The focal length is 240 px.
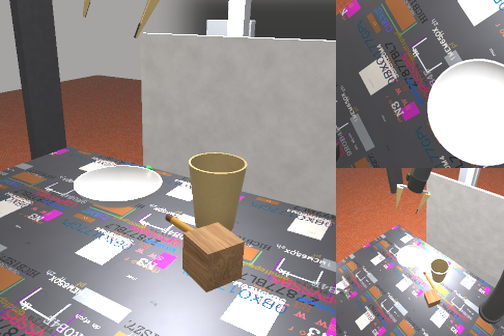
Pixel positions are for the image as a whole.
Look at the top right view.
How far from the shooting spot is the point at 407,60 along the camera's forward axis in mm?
430

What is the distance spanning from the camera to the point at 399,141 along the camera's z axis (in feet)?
1.481

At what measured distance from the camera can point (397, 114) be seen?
0.448 meters

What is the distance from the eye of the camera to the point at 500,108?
1.248ft

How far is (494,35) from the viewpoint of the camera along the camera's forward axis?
0.375 meters

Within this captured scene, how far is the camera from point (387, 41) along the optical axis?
440 mm

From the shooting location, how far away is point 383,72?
449 mm

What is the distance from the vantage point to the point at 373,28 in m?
0.448
